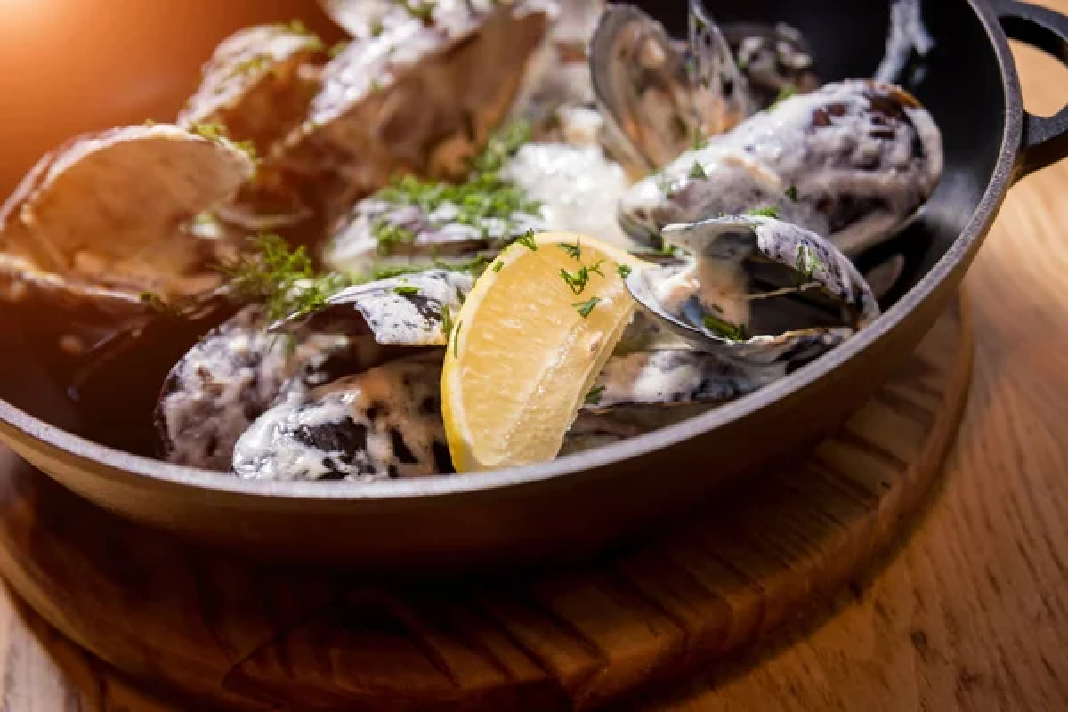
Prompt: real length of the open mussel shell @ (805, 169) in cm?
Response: 7.3

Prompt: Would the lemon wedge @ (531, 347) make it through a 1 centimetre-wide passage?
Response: no

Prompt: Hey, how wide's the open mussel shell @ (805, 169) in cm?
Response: 3.6

